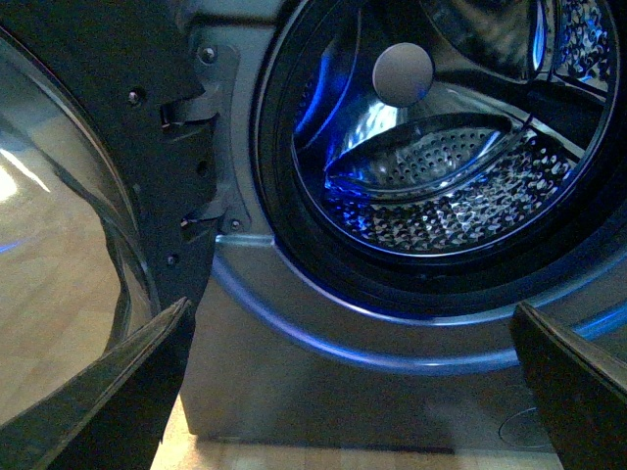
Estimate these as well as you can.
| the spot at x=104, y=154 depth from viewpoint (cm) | 22.1 |
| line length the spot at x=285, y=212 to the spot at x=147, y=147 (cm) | 15.3 |
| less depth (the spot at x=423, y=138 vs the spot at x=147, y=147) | spot at x=147, y=147 |
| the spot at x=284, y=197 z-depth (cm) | 36.8 |
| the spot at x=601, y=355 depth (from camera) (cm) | 7.6 |
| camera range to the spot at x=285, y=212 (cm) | 37.6 |
